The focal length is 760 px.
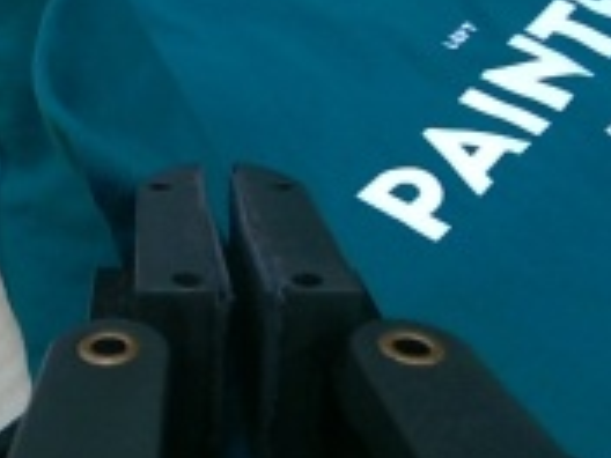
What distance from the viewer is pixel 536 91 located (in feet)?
0.732

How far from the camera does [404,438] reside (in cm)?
6.3

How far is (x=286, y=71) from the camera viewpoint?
0.741ft

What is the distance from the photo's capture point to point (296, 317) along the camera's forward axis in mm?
80

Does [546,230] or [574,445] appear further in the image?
[546,230]

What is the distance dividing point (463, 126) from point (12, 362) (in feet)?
0.439

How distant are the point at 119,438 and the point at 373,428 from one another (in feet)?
0.074

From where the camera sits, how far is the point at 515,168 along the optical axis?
208 mm

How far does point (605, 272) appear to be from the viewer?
19.4 centimetres

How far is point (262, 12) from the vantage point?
0.786 feet

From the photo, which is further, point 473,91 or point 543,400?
point 473,91

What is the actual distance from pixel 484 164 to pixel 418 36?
2.05 inches

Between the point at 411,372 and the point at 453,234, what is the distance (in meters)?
0.126

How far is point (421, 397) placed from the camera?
2.70 inches

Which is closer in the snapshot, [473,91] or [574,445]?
[574,445]

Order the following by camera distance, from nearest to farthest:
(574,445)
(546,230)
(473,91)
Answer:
(574,445)
(546,230)
(473,91)

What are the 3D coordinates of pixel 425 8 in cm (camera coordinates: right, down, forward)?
(3.6, -7.0, 24.4)

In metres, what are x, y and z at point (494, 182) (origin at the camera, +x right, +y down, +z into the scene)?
(0.047, -0.012, 0.205)

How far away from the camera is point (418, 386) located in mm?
70

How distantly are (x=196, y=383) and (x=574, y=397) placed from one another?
0.381 feet

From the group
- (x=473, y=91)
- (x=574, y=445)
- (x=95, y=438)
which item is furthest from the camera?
(x=473, y=91)

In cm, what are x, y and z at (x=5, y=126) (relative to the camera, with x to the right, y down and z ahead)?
(-8.3, -2.8, 19.8)

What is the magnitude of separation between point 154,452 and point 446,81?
186 millimetres
